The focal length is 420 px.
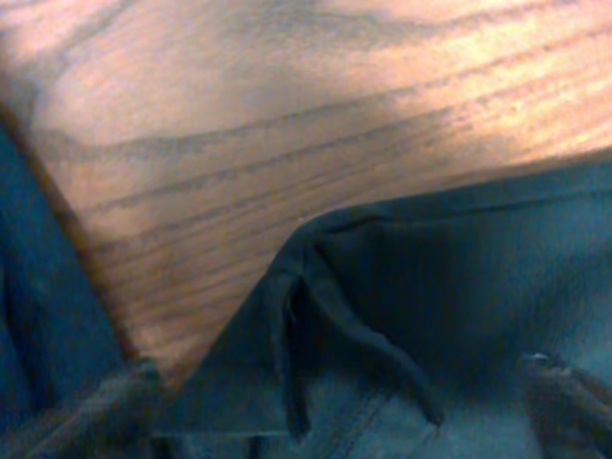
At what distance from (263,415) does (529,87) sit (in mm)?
136

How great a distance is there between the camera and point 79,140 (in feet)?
0.509

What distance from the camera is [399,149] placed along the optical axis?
13.7 centimetres

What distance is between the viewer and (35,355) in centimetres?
12.6

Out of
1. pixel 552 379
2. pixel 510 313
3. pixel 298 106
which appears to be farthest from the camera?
pixel 298 106

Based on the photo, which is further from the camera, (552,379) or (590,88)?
(590,88)

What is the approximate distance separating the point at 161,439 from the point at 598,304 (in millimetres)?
140

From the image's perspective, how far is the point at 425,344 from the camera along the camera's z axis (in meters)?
0.125

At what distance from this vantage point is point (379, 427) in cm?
12.3

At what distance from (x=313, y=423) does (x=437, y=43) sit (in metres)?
0.131

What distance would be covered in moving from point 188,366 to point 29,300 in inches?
1.99

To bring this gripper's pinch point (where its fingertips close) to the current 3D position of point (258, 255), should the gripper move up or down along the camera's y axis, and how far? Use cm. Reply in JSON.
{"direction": "up", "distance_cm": 2.5}

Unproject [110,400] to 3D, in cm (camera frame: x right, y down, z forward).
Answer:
(-3.6, 3.1, 7.9)

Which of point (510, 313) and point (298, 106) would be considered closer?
point (510, 313)

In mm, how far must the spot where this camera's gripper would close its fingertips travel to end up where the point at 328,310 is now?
34

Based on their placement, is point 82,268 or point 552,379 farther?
point 82,268

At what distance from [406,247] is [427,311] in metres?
0.021

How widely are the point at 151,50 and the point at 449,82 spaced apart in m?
0.107

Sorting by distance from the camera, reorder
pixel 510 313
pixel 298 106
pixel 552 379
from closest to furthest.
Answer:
pixel 552 379
pixel 510 313
pixel 298 106

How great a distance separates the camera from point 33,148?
6.21 inches

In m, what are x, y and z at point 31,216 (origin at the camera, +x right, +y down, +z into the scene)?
(-0.088, -0.004, 0.141)

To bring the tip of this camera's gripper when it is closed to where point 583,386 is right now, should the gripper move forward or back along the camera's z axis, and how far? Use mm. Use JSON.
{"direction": "back", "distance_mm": 22}

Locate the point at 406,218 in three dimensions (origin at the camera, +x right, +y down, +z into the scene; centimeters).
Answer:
(3.2, -0.3, 12.9)

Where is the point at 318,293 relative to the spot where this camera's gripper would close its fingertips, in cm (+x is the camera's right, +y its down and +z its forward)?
(-0.4, -1.4, 3.4)

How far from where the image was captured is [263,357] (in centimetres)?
12.8

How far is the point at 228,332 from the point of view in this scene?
13.6 cm

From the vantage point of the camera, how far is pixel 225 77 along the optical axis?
5.89 inches
